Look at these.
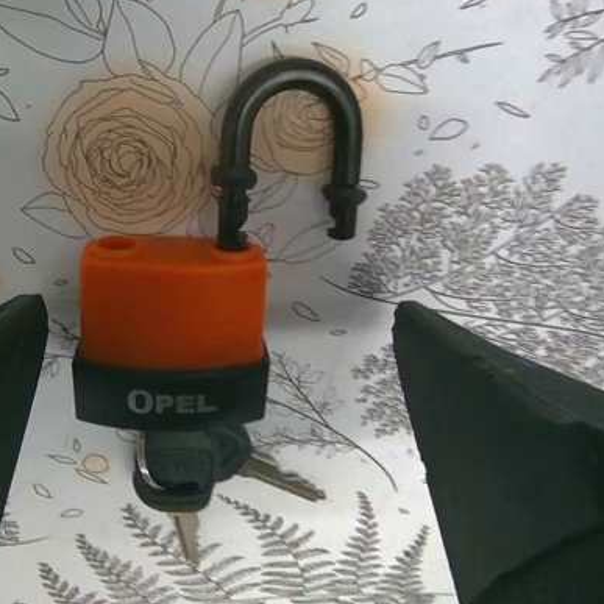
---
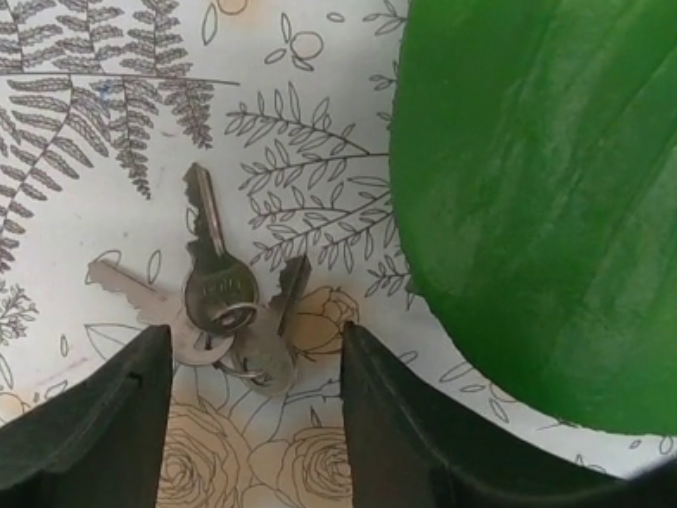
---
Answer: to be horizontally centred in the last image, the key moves right.
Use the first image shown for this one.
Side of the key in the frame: left.
